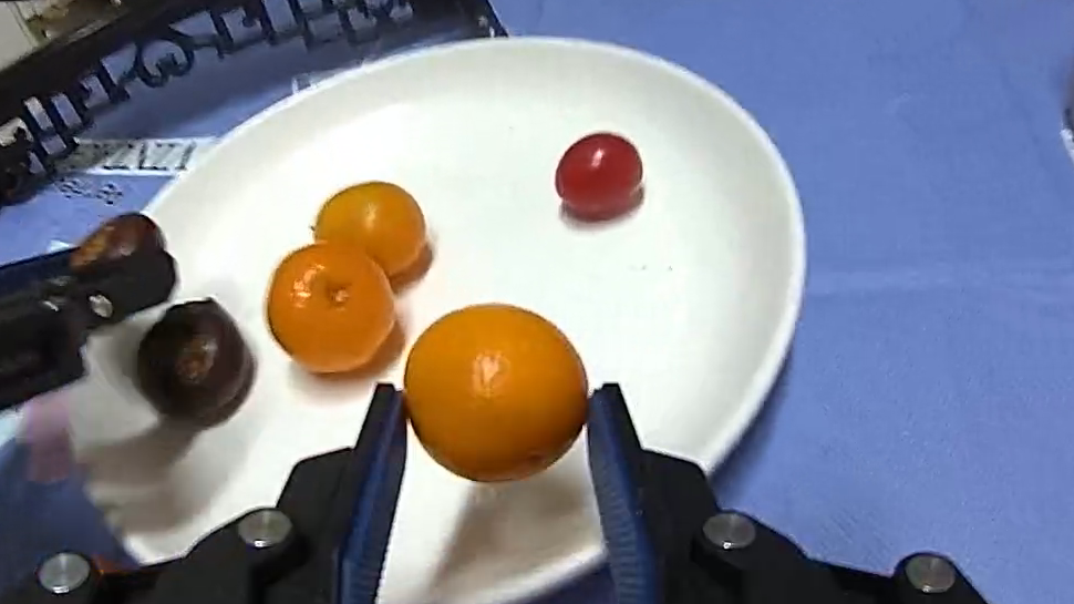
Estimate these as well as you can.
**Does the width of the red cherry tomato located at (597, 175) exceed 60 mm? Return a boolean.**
false

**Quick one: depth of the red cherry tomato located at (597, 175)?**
23.0 cm from the camera.

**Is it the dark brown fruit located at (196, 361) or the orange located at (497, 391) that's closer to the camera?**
the orange

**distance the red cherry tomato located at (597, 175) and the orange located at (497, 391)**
approx 13.1 cm

